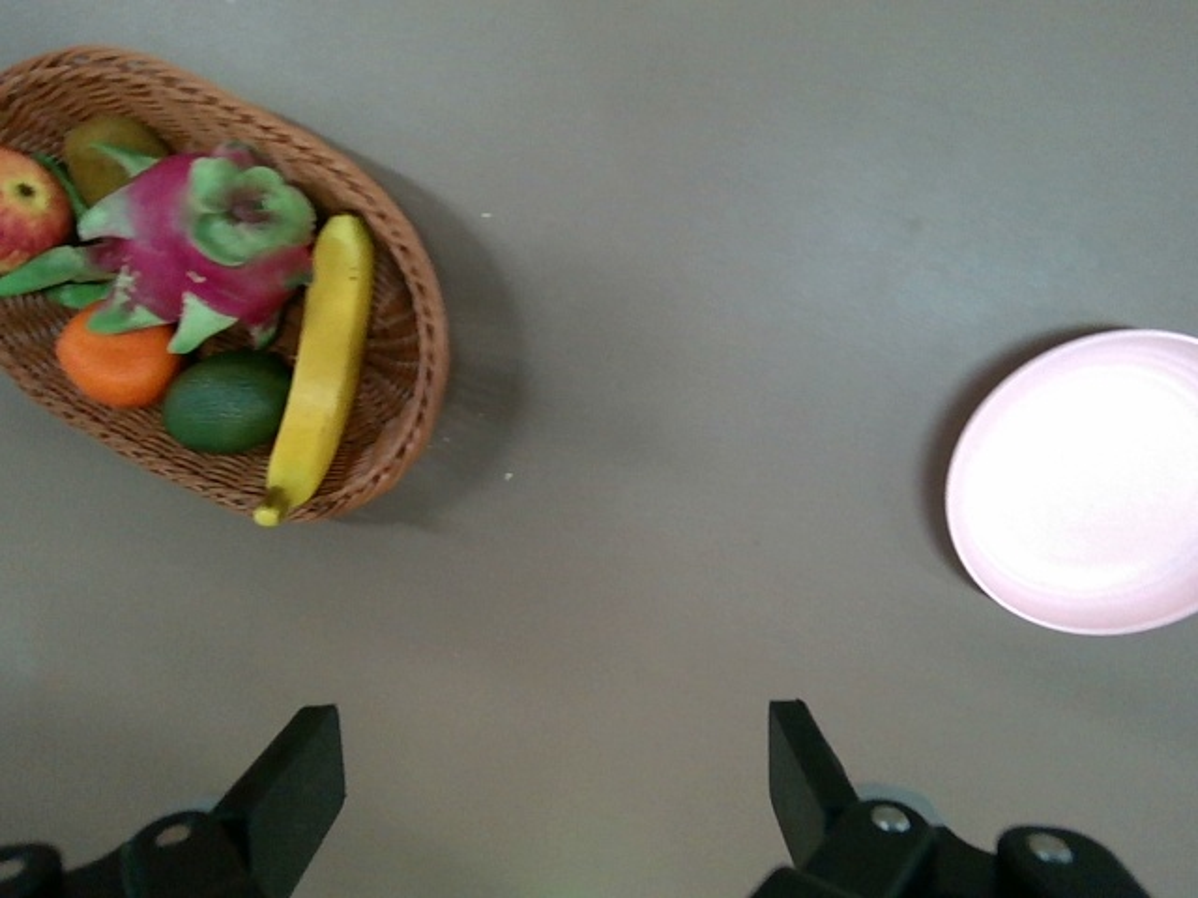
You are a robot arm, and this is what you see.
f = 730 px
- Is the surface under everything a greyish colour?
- Yes, it's grey.
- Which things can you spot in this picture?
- There's a wicker basket holding a banana, a dragon fruit, an orange fruit, a dark green fruit, a reddish apple-like fruit and a brownish-green fruit, plus a pale pink plate and two black gripper fingers.
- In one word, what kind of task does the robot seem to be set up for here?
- Sorting
- From the image, estimate how long the banana near (322, 367) really is. I need it in inches.
- 7.3 in.
- From this vantage point, how far off is the pink plate near (1086, 481)? I need it in inches.
- 18.1 in.
- How much is the width of the banana near (322, 367)? I need it in inches.
- 1.6 in.
